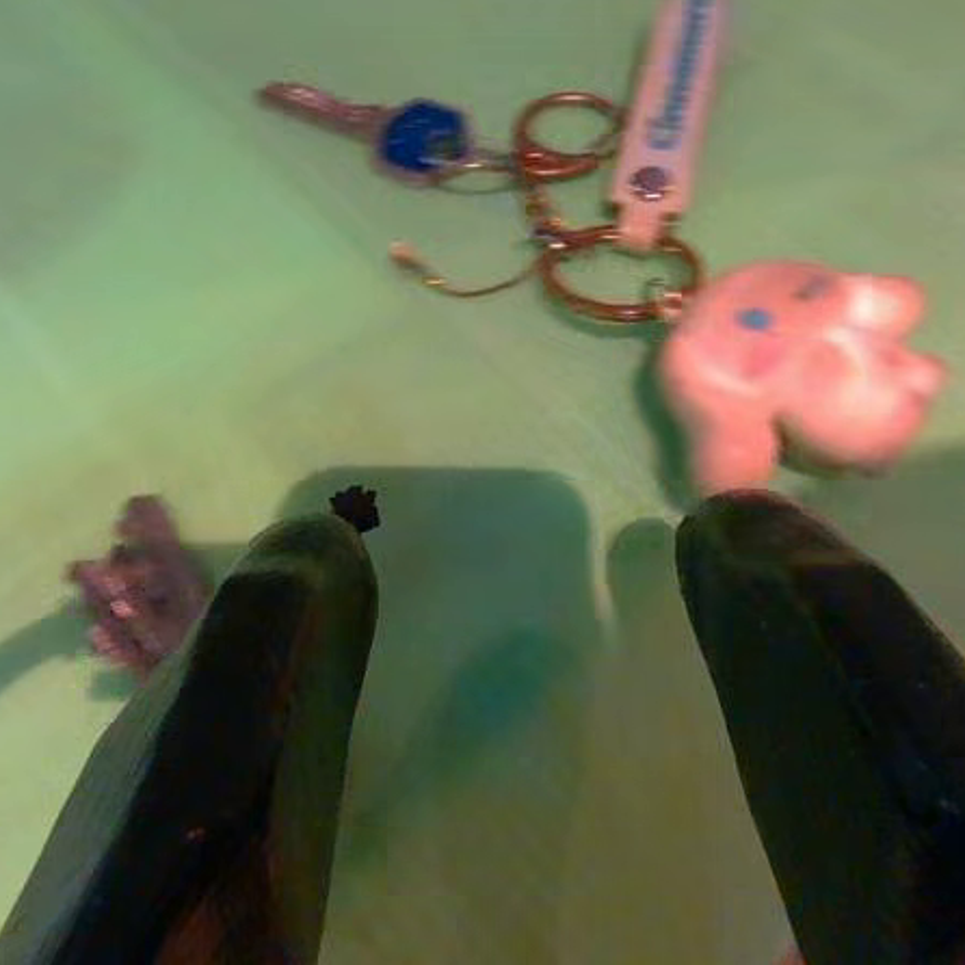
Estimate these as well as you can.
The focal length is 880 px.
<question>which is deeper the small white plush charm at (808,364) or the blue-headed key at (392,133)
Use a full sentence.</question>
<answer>Out of the small white plush charm at (808,364) and the blue-headed key at (392,133), the one further from the camera is the blue-headed key.</answer>
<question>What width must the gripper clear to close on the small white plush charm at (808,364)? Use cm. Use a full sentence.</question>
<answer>Side to side, the width of the small white plush charm at (808,364) is about 3.6 cm.</answer>
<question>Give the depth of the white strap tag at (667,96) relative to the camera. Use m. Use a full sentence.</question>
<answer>Along the camera's viewing axis, the white strap tag at (667,96) is 0.172 m out.</answer>
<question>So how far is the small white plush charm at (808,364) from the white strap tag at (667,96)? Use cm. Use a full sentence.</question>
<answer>The white strap tag at (667,96) lies at a distance from the small white plush charm at (808,364) of about 7.3 cm.</answer>
